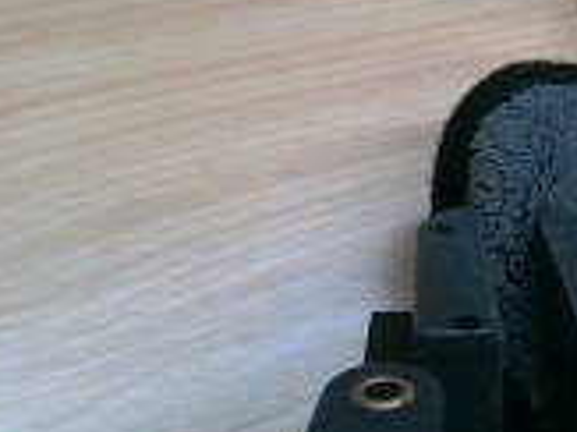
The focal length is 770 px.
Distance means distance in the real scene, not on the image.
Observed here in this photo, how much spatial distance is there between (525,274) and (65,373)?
6.3cm

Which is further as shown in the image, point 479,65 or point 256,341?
point 479,65

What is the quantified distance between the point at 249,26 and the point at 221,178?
0.037 meters

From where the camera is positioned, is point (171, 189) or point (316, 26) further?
point (316, 26)

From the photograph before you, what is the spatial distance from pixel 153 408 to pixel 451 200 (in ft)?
0.168

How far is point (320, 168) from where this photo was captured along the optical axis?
13.5 cm

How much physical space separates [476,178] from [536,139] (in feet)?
0.046

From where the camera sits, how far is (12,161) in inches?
5.01

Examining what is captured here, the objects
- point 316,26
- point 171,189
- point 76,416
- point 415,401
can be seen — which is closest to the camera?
point 415,401

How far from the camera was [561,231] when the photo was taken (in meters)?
0.093

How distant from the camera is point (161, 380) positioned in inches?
4.34

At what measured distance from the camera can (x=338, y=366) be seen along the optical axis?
4.52 inches

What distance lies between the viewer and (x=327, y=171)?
0.135 m

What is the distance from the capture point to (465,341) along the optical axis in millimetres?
73

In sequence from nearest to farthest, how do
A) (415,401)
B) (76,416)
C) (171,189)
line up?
(415,401) < (76,416) < (171,189)

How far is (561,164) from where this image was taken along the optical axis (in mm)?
112

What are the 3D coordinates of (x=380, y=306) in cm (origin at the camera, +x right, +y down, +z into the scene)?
(1.5, 1.4, 12.1)

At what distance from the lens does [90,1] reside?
0.488 feet

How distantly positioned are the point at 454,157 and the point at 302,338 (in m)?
0.036

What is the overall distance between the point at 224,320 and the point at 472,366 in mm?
51

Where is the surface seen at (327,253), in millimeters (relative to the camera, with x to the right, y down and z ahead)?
(7, 6, 126)

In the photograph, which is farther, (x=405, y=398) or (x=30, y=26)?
(x=30, y=26)

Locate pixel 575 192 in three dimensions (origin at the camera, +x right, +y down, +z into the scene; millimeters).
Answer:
(43, -4, 111)
